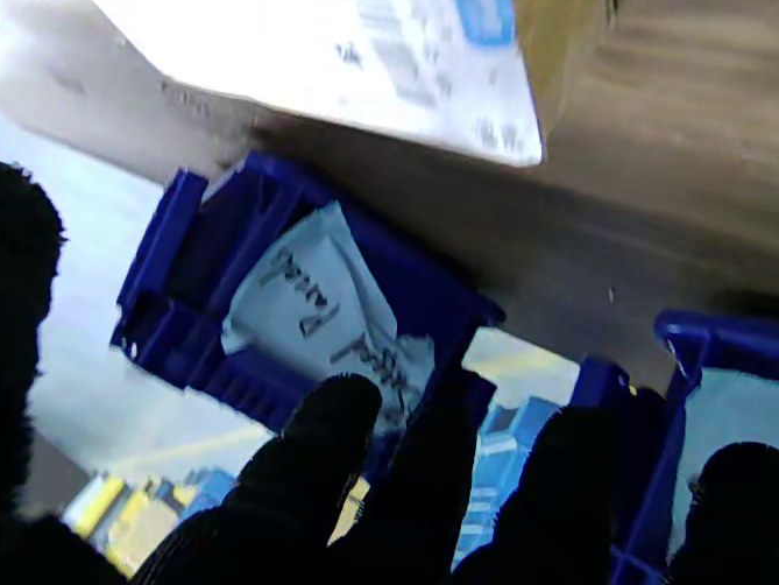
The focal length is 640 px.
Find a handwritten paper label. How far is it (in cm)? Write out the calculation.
Pixel: (312, 314)
Edge pixels: (256, 264), (432, 356)
Span in pixels = sqrt((432 - 256)^2 + (356 - 264)^2) = 199 px
Actual span ≈ 12.1 cm
Depth = focal length * actual span / span in pixels = 640 * 12.1 / 199 = 38.9 cm
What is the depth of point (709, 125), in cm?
17.1
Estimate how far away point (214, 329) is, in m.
0.35
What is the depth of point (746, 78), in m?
0.15
